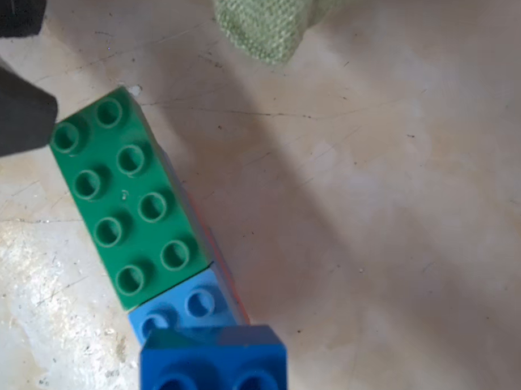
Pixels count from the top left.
<question>What does the green brick measure across? Answer in inches.</question>
<answer>~1.3 in</answer>
<question>Which is closer to where the photo was taken from, the blue block at <214, 375> or the green brick?</question>
<answer>the blue block</answer>
<question>Give an estimate of the overall length of the green brick. Answer in inches.</question>
<answer>~2.6 in</answer>
